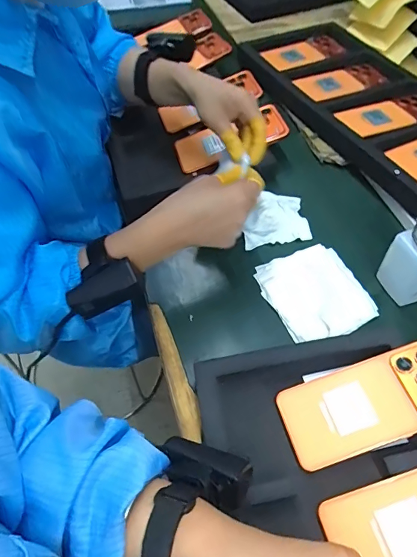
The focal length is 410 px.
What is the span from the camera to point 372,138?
0.59m

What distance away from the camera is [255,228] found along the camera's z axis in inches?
21.81

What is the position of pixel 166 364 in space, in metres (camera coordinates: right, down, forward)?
(-0.045, 0.093, 0.442)

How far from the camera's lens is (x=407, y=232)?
432 millimetres

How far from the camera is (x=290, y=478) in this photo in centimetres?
34.9

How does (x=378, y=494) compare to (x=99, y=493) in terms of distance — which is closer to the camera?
(x=99, y=493)

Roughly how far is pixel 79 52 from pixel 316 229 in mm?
344

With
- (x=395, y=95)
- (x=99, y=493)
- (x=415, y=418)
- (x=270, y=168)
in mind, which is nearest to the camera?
(x=99, y=493)

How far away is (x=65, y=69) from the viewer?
0.43m

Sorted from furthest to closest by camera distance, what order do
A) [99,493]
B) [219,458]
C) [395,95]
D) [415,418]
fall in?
[395,95] → [415,418] → [219,458] → [99,493]

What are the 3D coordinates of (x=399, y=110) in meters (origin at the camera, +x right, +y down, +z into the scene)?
(0.301, -0.263, 0.636)

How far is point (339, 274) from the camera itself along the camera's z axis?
49.5cm

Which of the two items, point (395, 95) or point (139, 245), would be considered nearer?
point (139, 245)

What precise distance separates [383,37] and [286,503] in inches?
32.91

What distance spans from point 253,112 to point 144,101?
18.6 cm

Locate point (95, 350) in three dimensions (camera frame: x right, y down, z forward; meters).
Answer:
(-0.189, 0.121, 0.695)

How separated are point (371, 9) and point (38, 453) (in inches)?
35.78

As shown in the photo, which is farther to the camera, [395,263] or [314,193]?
[314,193]

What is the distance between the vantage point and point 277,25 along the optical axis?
880mm

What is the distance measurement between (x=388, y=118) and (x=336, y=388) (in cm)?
44.8

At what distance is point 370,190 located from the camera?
0.55 metres

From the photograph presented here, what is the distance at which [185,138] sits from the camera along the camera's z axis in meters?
0.64

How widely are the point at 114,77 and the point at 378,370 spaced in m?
0.52
